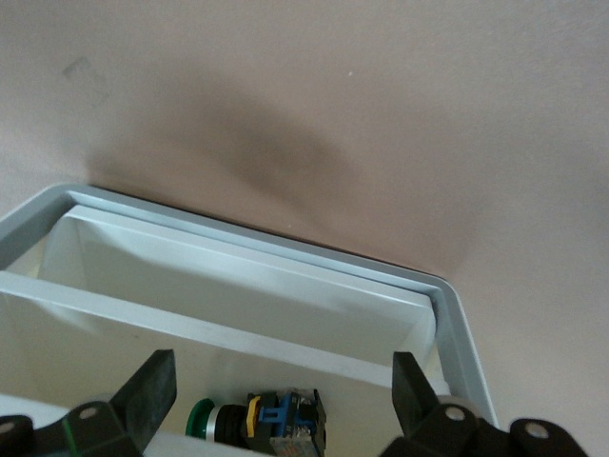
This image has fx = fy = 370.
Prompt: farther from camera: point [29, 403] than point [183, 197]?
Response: No.

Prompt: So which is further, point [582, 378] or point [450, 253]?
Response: Point [582, 378] is more distant.

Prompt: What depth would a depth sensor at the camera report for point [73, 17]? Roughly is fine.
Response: Roughly 19cm from the viewpoint.

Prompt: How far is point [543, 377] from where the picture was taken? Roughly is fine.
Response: 31cm, roughly.

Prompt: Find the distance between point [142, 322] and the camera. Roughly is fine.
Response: Looks like 19cm.

